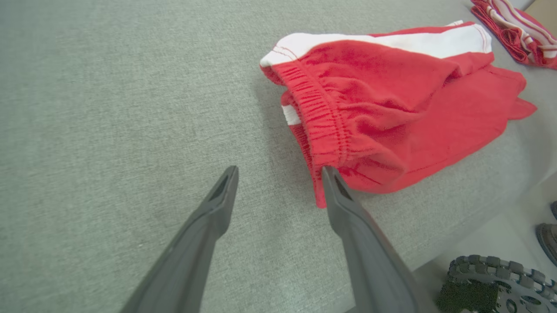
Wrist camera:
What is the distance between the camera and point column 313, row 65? 13.0 centimeters.
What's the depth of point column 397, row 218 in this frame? 15.5 centimeters.
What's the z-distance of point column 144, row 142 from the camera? 13.1 centimeters.
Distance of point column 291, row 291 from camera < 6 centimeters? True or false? False.
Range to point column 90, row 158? 12.2 centimeters.
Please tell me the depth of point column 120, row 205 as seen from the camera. 11.7 centimeters.
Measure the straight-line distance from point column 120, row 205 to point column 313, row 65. 13.9 centimeters.
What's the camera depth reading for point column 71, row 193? 11.4 centimeters.
